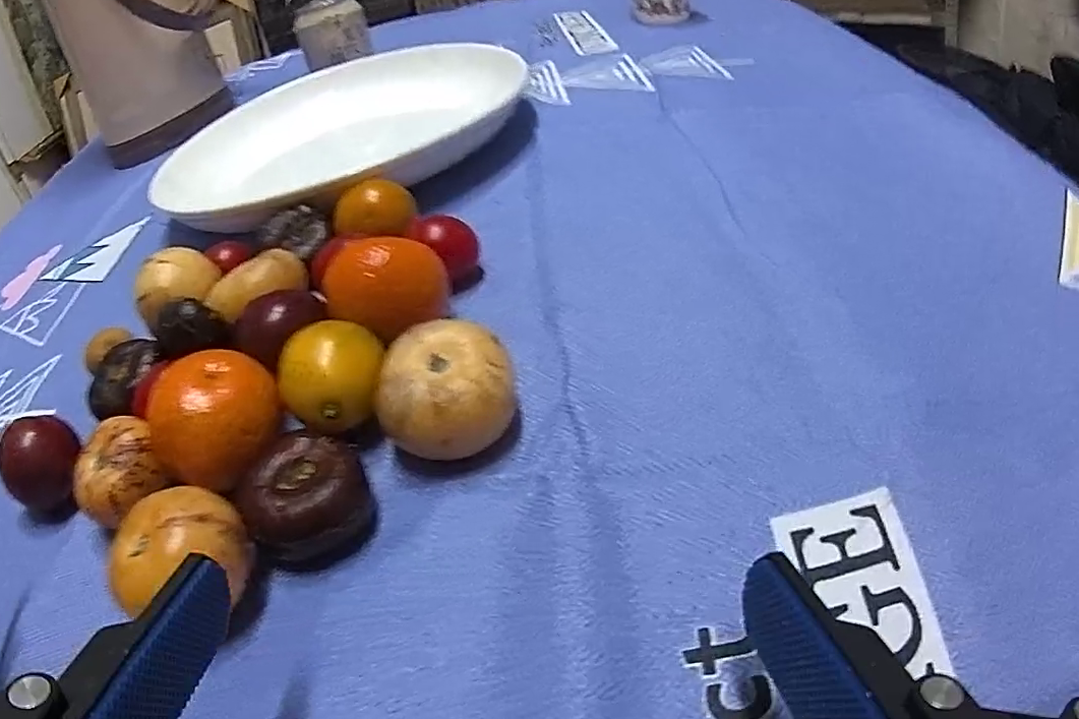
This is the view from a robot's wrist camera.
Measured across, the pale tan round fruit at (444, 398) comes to 0.04 meters.
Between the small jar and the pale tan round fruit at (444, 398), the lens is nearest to the pale tan round fruit.
